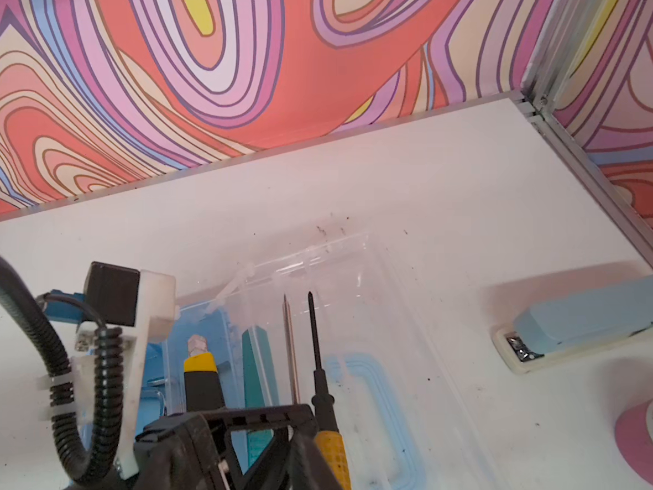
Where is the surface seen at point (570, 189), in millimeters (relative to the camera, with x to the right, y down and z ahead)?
(272, -60, 527)

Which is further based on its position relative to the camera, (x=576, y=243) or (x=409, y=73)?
(x=409, y=73)

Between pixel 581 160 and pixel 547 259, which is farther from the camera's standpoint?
pixel 581 160

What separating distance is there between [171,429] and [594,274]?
460 mm

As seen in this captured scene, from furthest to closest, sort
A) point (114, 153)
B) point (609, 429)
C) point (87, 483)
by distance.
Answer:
point (114, 153) > point (609, 429) > point (87, 483)

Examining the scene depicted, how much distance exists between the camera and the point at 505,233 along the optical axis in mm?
496

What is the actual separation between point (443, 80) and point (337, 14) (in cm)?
19.9

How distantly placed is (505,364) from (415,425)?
0.104m

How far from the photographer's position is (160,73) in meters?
0.486

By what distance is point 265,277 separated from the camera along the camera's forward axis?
1.536 ft

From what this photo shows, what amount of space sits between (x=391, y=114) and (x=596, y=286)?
13.30 inches

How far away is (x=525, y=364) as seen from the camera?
403 millimetres

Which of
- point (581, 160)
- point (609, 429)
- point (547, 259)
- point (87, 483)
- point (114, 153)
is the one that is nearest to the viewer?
point (87, 483)

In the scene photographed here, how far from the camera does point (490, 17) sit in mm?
566

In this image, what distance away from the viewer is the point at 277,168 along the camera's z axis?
57.3cm

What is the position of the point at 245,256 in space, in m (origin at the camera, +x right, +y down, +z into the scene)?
(-0.112, 0.014, 0.488)

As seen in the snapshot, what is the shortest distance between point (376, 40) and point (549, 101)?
0.923ft

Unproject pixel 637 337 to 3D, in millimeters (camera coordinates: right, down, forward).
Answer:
(271, 80, 428)

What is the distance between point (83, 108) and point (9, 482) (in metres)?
0.467

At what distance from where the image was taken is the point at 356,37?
53.3cm

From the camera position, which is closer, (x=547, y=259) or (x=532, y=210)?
(x=547, y=259)

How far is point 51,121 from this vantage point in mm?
486

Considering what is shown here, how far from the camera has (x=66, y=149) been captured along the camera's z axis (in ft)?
1.715
